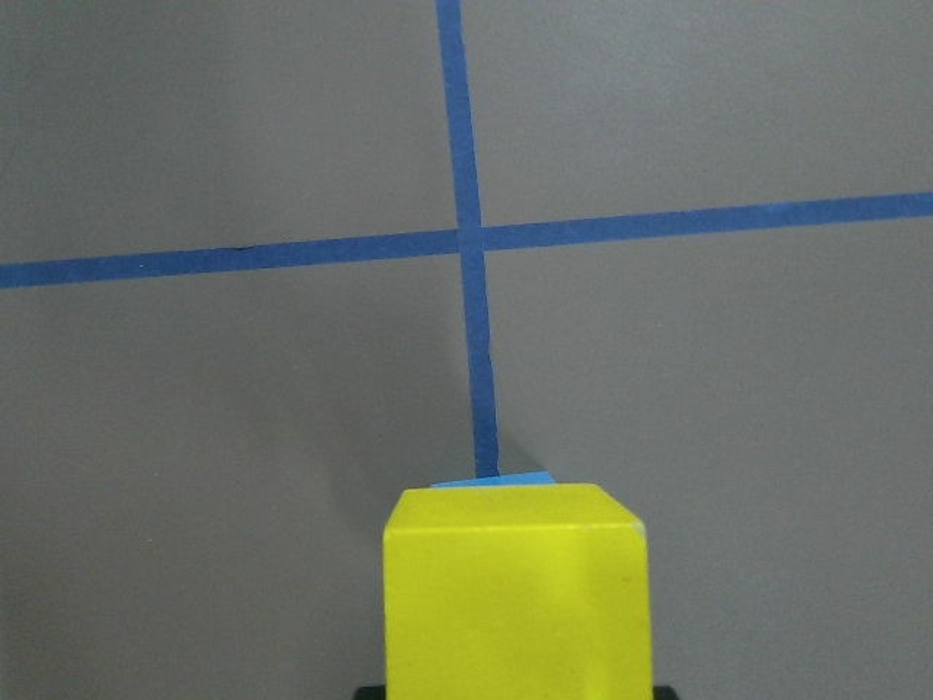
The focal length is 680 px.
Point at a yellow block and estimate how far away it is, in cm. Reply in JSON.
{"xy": [516, 584], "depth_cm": 13.3}
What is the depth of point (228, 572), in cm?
27.8
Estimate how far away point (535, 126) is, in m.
0.280
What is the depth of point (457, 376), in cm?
27.8
